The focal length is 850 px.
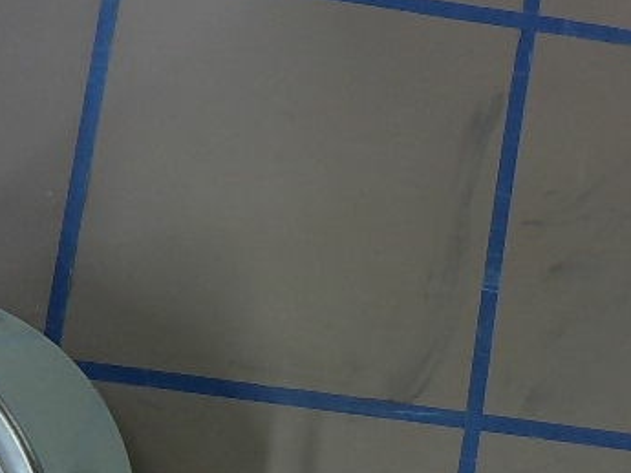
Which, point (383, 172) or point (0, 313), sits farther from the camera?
point (383, 172)

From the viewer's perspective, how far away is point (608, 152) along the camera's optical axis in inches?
19.26

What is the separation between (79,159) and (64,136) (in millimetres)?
16

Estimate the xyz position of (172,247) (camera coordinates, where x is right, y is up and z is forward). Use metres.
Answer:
(-0.081, -0.007, 0.495)

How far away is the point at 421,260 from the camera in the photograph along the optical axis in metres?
0.488

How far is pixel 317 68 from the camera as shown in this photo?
1.650ft

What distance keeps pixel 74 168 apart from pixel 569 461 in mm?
330

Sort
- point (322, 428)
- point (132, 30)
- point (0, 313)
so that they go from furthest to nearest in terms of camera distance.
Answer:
point (132, 30), point (322, 428), point (0, 313)

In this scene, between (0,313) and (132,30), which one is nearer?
(0,313)

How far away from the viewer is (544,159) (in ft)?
1.609

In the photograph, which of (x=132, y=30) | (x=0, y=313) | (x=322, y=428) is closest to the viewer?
(x=0, y=313)

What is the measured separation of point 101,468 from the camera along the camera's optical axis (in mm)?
403

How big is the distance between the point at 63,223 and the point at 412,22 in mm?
232

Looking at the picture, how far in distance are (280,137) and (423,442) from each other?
0.195 meters

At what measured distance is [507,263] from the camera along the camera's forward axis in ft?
1.591

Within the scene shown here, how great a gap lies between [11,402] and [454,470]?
0.241 m

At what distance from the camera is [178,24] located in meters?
0.510

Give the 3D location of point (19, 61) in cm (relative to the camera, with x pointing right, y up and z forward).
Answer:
(-16.7, 9.9, 51.1)

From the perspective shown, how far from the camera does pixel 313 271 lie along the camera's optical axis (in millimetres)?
490

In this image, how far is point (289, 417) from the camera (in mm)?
481

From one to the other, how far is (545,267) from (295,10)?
21.0cm

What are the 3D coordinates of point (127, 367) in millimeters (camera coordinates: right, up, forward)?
(-106, -75, 489)

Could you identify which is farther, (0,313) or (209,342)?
(209,342)
